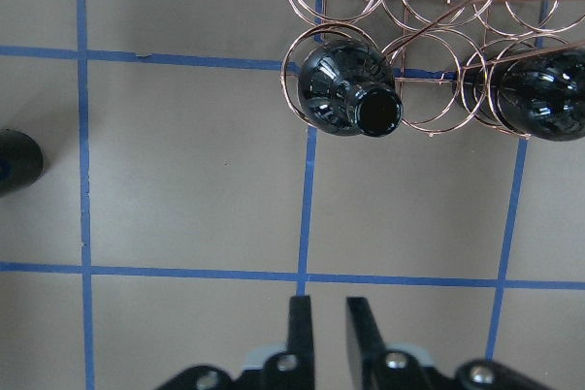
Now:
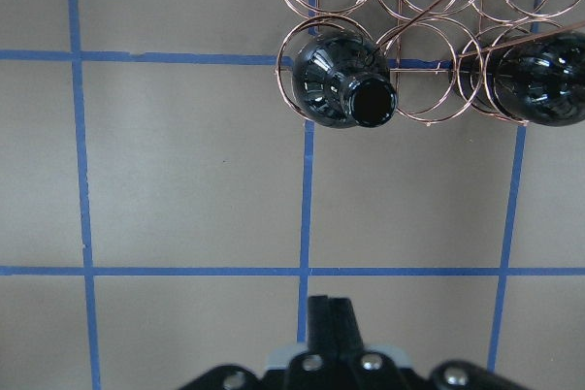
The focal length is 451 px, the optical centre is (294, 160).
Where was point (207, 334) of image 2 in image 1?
[202, 336]
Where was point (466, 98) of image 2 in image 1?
[469, 110]
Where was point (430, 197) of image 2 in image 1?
[430, 207]
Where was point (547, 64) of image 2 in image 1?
[551, 79]
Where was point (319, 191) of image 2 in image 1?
[320, 197]
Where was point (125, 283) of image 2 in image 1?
[123, 283]
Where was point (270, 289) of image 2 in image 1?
[267, 294]
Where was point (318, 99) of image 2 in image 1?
[323, 106]
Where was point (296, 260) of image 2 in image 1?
[294, 265]
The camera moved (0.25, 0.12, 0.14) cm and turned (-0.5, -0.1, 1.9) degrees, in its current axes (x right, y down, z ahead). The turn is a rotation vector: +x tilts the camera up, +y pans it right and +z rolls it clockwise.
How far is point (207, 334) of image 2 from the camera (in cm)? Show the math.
In image 1: (202, 336)
Lens distortion: small
With the camera's turn undone = (202, 336) rotated by (0.5, 0.1, -1.9) degrees = (209, 334)
Shift in x = 209 − 207 = 2 px, too small to triangulate
Estimated depth ≈ 52.6 cm
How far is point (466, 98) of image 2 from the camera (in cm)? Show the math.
In image 1: (469, 110)
Lens distortion: small
With the camera's turn undone = (469, 110) rotated by (0.5, 0.1, -1.9) degrees = (468, 100)
Shift in x = 468 − 466 = 2 px, too small to triangulate
Estimated depth ≈ 43.7 cm
